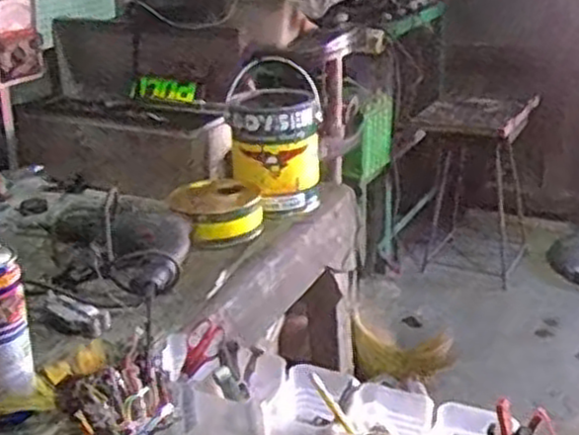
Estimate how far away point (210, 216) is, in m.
1.339
